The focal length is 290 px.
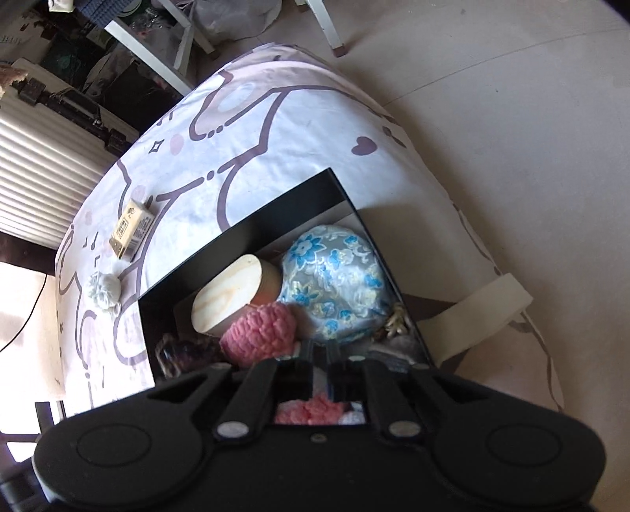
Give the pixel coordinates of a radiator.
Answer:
[43,173]

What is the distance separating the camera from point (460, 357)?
194mm

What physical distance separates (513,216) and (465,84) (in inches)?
10.90

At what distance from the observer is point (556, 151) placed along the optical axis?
332mm

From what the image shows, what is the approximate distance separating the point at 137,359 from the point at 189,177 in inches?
9.57

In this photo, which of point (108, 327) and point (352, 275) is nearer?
point (352, 275)

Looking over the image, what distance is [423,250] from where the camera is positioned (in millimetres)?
226

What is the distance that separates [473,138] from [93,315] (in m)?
0.679

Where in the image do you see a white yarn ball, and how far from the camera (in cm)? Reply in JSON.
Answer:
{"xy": [105, 292], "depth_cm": 31.2}

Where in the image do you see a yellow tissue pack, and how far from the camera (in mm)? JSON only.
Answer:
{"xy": [132, 229], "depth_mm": 326}

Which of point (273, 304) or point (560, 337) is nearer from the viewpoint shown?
point (273, 304)

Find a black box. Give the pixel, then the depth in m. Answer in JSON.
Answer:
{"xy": [252, 225], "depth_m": 0.207}

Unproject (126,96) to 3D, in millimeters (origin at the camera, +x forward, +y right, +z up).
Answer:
(530, -503, 458)

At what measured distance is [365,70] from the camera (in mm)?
494

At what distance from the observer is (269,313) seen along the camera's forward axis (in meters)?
0.184

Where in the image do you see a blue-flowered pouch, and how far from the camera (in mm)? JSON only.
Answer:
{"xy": [335, 284], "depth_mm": 207}

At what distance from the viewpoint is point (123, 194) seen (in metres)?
0.405

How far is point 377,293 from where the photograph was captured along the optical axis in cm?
18.5

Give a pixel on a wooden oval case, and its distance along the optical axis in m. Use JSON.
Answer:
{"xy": [232, 295], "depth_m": 0.225}

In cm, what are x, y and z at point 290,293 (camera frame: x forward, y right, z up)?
(21.2, -2.2, -1.4)

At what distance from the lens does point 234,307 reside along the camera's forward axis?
0.724 feet

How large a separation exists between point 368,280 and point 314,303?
0.135ft

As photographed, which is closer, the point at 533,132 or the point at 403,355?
the point at 403,355
